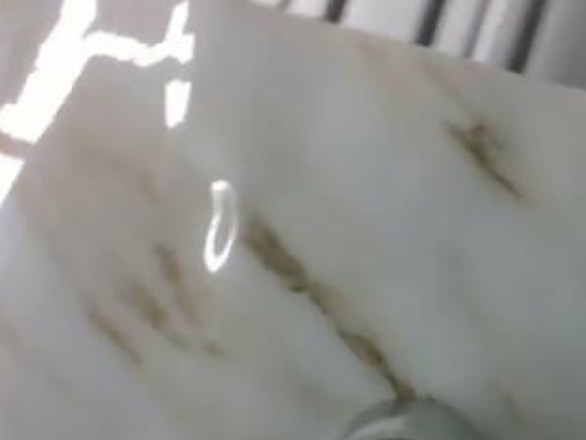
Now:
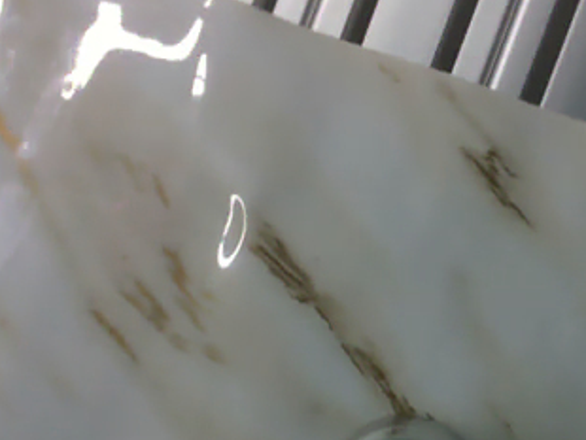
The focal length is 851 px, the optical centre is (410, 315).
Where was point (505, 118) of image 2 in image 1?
[491, 90]
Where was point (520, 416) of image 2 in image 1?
[523, 389]
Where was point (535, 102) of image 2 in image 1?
[521, 71]
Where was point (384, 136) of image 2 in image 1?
[369, 119]
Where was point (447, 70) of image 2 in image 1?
[428, 45]
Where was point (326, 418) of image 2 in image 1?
[331, 403]
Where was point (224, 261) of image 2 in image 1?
[217, 256]
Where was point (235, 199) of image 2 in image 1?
[222, 191]
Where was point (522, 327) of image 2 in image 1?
[520, 301]
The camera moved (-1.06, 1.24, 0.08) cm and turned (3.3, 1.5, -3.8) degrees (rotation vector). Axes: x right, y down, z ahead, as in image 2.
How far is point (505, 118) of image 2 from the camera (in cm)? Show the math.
Match in image 1: (491, 90)
Lens distortion: small
Corrected for the turn = (491, 90) rotated by (-3.3, -1.5, 3.8) degrees = (481, 147)
Parallax in y = 147 - 118 = 29 px
Pixels from centre = 147 - 315 = -168 px
Depth = (focal length · move down - pixels from centre · move ahead) / parallax = (851 · 1.24 - (-168) · 0.08) / 29 = (1055.24 - (-13.44)) / 29 = 1068.68 / 29 = 36.9 cm
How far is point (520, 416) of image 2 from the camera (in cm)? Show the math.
Match in image 1: (523, 389)
Lens distortion: small
Corrected for the turn = (523, 389) rotated by (-3.3, -1.5, 3.8) degrees = (494, 445)
Parallax in y = 445 - 416 = 29 px
Pixels from centre = 445 - 315 = 130 px
Depth = (focal length · move down - pixels from centre · move ahead) / parallax = (851 · 1.24 - 130 · 0.08) / 29 = (1055.24 - 10.4) / 29 = 1044.84 / 29 = 36.0 cm
